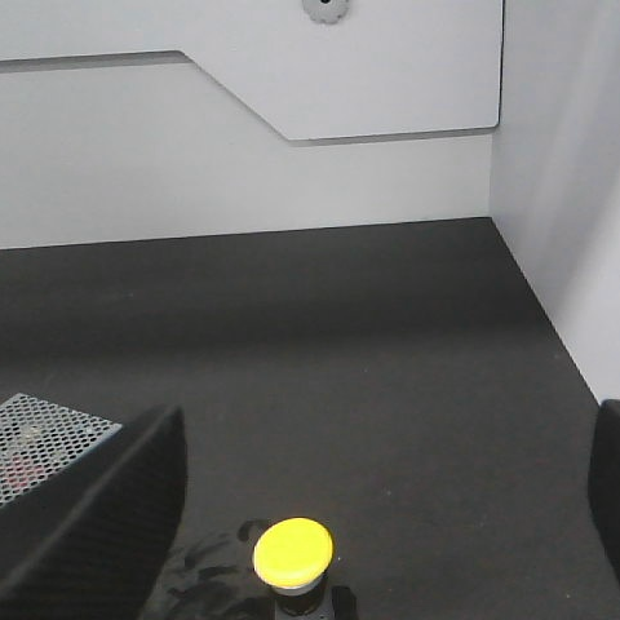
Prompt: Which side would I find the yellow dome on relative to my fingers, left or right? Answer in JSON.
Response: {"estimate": "left"}

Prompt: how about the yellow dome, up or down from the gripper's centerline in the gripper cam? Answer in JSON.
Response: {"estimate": "down"}

